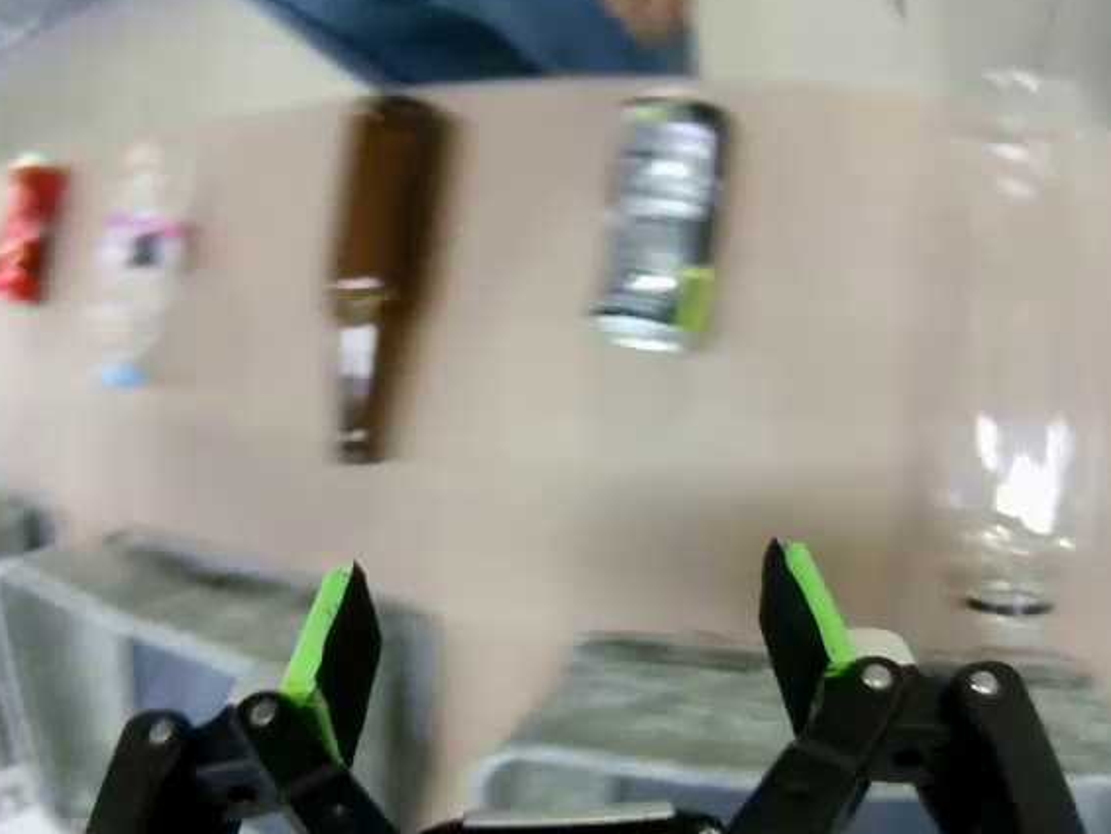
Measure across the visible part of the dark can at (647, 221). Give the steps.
Real size ≈ 5.1 cm
Endpoints: (606, 216), (719, 230)
Size in the image = √((719 − 606)² + (230 − 216)²) = 114 px
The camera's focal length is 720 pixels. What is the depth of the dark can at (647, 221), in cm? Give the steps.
Distance = focal length × real size ÷ size in the image = 720 × 5.1 ÷ 114 = 32.2 cm
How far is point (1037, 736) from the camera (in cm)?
7.4
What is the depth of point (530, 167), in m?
0.373
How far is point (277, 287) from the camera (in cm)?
42.3
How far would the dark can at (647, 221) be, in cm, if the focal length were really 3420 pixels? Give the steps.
Distance = focal length × real size ÷ size in the image = 3420 × 5.1 ÷ 114 = 153.0 cm
